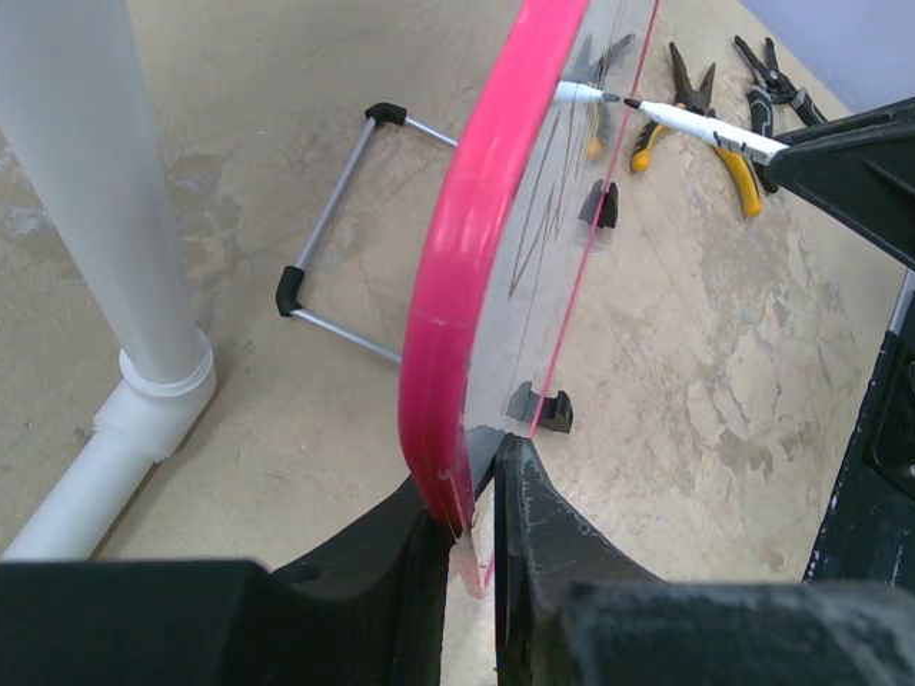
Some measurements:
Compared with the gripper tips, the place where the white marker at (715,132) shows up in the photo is higher.
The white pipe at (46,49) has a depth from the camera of 10 centimetres.
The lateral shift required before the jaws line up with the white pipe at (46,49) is 7 centimetres to the left.
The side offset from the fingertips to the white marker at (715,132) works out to 9 centimetres to the right.
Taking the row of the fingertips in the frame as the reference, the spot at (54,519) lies below it.
